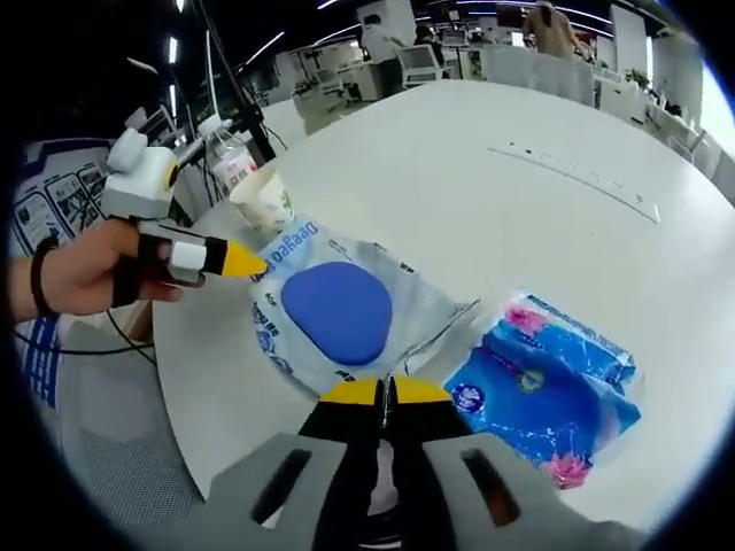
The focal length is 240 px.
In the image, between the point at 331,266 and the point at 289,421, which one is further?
the point at 331,266

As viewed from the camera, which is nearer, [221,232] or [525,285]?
[525,285]

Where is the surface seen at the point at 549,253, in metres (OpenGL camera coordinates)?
(0.159, 0.015, -0.185)

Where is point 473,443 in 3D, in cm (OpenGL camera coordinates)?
(2.7, -4.9, -5.1)

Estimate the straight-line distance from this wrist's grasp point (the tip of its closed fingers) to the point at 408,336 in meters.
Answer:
0.041

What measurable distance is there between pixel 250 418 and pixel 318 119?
4490 millimetres

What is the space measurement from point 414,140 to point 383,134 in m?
0.084

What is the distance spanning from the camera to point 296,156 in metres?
0.476

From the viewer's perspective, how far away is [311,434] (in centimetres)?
6.1

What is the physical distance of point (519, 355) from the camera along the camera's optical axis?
121mm

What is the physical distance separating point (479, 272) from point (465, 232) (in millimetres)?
50

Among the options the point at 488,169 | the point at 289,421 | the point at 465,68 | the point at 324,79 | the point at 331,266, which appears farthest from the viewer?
the point at 324,79

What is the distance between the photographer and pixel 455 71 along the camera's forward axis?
232.2cm

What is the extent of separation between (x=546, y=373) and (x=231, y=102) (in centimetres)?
80.3

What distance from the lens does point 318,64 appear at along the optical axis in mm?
3570

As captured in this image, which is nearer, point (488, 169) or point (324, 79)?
point (488, 169)

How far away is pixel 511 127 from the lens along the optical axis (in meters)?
0.357

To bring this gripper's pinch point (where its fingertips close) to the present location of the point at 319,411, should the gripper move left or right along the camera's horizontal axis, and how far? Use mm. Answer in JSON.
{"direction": "left", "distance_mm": 32}

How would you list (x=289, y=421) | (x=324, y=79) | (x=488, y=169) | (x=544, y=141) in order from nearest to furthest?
(x=289, y=421)
(x=488, y=169)
(x=544, y=141)
(x=324, y=79)

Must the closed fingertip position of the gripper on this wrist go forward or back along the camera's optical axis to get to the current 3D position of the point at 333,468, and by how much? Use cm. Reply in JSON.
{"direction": "back", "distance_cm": 8.2}

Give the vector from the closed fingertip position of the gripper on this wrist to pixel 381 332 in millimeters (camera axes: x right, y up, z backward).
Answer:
(-9, 10, -42)

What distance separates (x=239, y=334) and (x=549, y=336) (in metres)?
0.272

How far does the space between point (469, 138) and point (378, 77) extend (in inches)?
155.14

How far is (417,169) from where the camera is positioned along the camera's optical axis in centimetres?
31.6

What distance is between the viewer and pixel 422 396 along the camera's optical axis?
86 millimetres

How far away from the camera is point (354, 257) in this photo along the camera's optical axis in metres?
0.222

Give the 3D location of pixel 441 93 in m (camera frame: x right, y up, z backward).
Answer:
(0.197, 0.544, -0.591)
